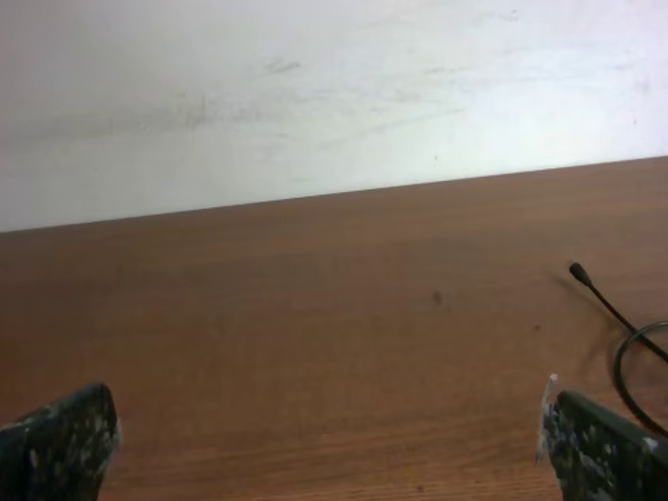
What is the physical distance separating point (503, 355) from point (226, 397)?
20.3cm

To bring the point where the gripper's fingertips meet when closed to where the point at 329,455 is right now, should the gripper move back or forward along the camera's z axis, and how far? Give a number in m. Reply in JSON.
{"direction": "forward", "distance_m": 0.180}

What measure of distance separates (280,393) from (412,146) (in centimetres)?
39.4

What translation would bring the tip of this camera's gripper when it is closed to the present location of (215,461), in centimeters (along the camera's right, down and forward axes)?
(-7.5, 9.7, 18.6)

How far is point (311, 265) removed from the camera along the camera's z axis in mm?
467

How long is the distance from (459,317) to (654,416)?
0.470 ft

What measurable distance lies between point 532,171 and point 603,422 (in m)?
0.591

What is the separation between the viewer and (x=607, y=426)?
77 mm

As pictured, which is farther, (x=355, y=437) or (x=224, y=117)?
(x=224, y=117)

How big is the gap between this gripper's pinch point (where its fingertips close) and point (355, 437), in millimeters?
206

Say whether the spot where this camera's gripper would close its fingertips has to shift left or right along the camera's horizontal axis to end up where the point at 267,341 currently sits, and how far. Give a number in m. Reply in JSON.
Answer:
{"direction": "left", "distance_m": 0.055}

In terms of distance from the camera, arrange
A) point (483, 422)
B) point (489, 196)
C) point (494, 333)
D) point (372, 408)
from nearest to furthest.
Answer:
point (483, 422) < point (372, 408) < point (494, 333) < point (489, 196)

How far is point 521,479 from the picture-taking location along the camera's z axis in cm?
24.7

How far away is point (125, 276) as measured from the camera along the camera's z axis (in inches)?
19.39

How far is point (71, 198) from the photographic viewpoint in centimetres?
63.3

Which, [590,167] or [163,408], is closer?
[163,408]

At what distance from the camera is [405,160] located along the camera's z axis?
61.0 centimetres

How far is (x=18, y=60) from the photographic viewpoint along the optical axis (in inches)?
21.53

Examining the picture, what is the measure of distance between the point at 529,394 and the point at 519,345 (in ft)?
0.154

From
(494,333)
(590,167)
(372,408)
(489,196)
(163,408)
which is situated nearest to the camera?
(372,408)

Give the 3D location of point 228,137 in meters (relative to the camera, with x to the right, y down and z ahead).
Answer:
(-0.136, -0.148, 0.592)

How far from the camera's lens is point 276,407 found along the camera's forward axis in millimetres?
312

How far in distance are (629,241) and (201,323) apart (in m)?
0.417

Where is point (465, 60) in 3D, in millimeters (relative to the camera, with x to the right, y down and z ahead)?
(161, -232, 547)

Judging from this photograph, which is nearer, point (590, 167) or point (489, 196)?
point (489, 196)

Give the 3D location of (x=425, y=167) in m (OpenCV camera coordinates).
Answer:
(0.125, -0.113, 0.614)

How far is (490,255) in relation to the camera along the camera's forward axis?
443 millimetres
